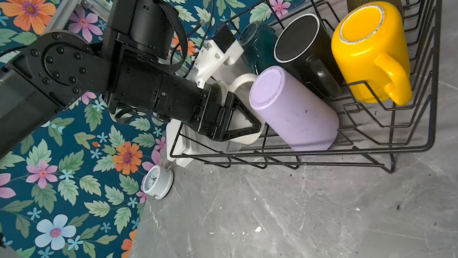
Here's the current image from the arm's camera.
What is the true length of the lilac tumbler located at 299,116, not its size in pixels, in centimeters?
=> Roughly 14.4cm at its longest.
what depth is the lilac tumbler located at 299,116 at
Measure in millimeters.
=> Roughly 321mm.
